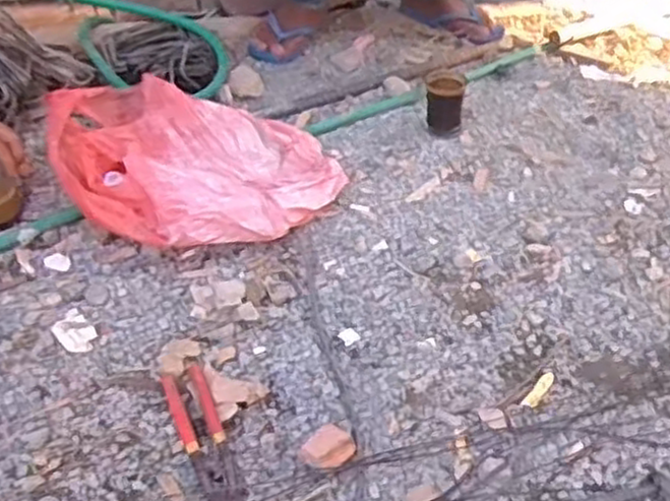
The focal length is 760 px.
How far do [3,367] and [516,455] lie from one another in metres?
0.594

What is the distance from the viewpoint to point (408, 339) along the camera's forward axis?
926mm

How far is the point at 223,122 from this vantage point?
1162 millimetres

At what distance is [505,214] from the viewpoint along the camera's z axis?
111.9cm

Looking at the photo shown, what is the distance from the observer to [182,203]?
1.024 meters

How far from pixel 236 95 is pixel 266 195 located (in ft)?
1.291

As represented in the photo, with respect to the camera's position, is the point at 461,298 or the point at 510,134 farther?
the point at 510,134

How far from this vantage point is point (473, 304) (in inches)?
38.41

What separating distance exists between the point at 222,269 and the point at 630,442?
55.6 cm

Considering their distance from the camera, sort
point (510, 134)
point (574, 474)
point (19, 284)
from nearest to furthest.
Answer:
point (574, 474) → point (19, 284) → point (510, 134)

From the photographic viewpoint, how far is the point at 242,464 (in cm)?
79.2

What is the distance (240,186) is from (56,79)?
49.9cm

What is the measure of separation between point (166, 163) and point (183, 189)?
0.078m

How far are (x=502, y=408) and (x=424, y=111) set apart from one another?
2.196 ft

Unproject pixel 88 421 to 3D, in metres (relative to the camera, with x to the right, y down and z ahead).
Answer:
(-0.266, 0.186, 0.841)

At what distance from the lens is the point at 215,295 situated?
0.978 meters

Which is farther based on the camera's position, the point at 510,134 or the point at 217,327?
the point at 510,134

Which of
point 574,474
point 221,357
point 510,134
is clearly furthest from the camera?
point 510,134

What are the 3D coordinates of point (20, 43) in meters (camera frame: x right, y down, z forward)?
(-0.527, -0.349, 1.335)

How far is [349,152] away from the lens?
1261 mm

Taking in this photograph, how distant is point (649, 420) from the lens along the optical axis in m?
0.826

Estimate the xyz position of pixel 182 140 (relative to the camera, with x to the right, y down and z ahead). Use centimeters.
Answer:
(-22.3, -16.1, 114.2)

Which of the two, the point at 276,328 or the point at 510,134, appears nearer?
the point at 276,328
